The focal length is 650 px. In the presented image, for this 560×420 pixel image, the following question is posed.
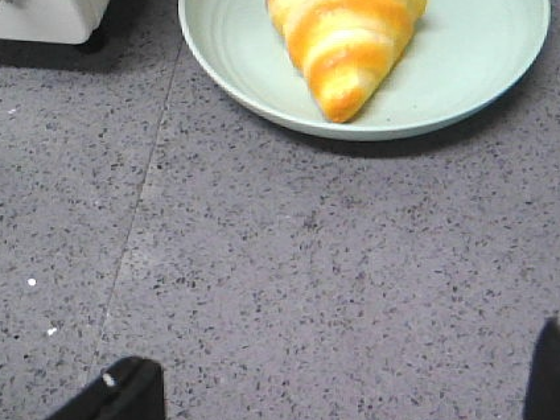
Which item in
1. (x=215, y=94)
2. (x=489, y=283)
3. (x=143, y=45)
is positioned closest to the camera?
(x=489, y=283)

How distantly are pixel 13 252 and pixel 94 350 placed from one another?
0.216ft

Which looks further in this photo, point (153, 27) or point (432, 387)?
point (153, 27)

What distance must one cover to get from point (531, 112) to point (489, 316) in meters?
0.121

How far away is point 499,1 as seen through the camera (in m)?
0.364

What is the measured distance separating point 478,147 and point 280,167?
0.328 ft

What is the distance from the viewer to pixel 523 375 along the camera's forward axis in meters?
0.255

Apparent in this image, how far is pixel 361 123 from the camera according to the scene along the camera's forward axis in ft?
1.079

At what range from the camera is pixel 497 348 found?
0.862 ft

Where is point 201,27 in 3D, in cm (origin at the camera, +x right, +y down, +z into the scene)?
(-4.2, -9.9, 35.9)

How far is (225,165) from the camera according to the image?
0.326 metres

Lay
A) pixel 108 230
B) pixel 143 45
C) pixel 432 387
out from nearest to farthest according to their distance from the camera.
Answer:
pixel 432 387 < pixel 108 230 < pixel 143 45

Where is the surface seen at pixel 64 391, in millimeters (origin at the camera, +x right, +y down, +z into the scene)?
(-86, 73, 268)

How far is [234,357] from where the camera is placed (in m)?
0.270

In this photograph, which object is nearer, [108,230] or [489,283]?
[489,283]

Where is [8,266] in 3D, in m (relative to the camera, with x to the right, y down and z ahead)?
(-0.121, 0.025, 0.303)

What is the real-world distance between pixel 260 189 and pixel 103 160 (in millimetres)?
81

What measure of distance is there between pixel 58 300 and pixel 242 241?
0.083 m

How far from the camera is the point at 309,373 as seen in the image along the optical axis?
0.864 feet

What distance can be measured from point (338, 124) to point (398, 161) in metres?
0.041

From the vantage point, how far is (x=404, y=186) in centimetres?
31.1

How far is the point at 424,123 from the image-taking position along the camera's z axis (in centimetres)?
29.5

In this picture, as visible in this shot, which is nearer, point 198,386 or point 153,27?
point 198,386
